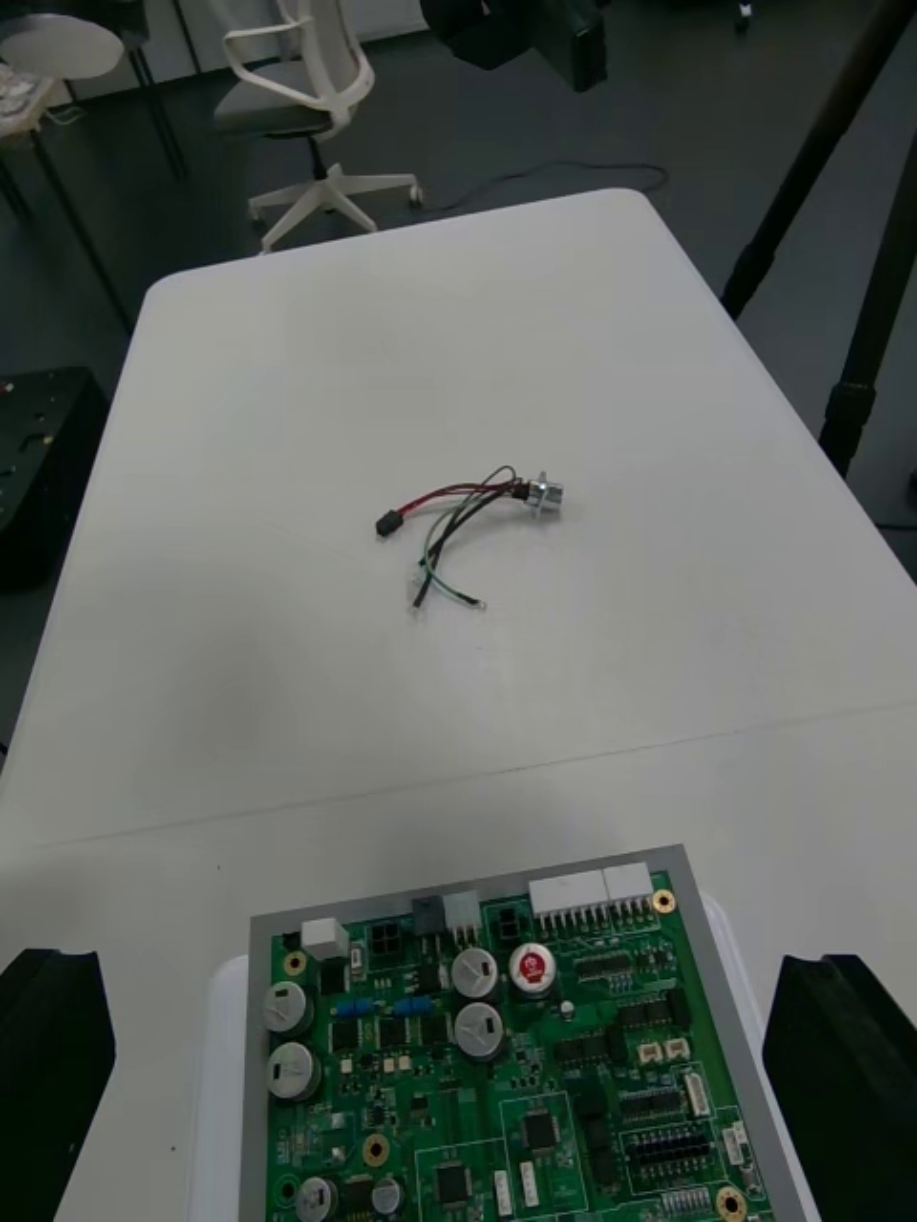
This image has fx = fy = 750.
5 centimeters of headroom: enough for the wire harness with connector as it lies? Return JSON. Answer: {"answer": true}
